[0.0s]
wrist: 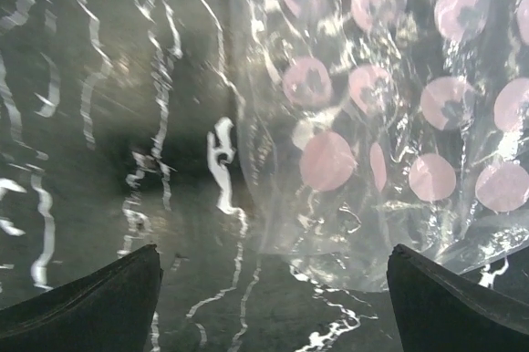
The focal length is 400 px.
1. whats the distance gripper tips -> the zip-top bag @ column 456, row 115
6.1 in
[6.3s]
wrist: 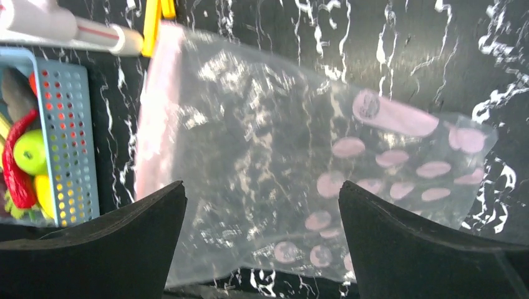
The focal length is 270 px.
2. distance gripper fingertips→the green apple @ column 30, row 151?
16.9 in
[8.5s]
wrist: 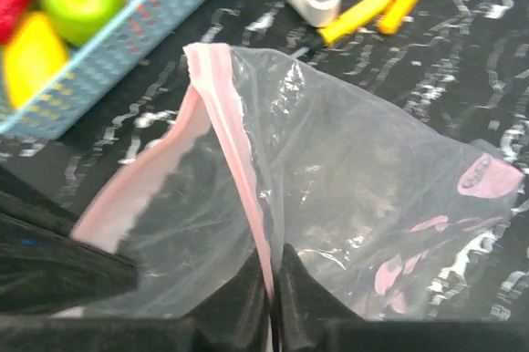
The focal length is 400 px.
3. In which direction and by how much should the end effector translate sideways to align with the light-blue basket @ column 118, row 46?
Left: 5.7 in
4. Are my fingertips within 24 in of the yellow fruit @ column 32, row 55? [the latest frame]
Yep
